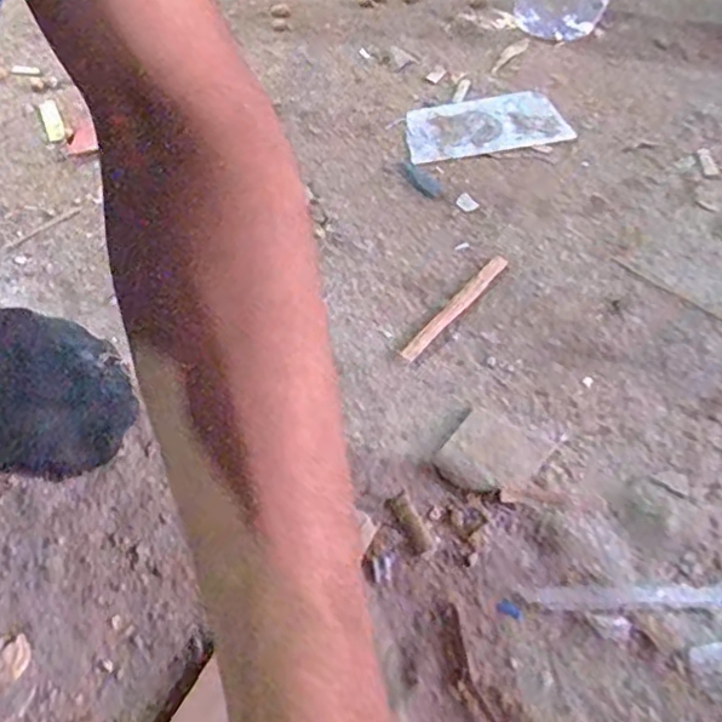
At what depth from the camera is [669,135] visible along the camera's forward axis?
630 millimetres

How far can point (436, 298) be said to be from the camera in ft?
1.627

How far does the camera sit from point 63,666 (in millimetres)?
350

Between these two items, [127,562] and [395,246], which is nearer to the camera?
[127,562]

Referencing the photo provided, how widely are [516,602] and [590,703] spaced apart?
0.049m

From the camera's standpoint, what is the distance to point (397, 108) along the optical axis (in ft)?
2.066

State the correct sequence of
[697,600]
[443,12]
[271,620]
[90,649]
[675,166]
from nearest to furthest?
[271,620] → [90,649] → [697,600] → [675,166] → [443,12]

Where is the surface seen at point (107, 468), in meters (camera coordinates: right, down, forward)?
(-0.146, 0.061, 0.406)

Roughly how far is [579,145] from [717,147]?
0.381ft

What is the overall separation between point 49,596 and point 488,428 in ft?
0.840

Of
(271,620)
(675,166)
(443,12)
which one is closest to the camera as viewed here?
(271,620)

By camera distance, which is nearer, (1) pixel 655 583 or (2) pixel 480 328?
(1) pixel 655 583

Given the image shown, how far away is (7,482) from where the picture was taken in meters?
0.398

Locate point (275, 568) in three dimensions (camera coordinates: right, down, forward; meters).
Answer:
(-0.024, 0.055, 0.202)

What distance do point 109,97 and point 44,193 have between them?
35.8 centimetres

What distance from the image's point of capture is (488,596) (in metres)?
0.388

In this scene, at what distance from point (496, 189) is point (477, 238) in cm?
5.9

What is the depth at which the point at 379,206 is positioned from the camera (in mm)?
558

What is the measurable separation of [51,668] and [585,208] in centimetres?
47.2

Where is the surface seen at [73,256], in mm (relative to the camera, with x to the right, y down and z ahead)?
(-214, -77, 500)

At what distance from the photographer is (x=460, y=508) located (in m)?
0.410

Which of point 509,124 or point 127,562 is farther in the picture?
point 509,124

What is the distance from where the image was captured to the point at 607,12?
28.17 inches
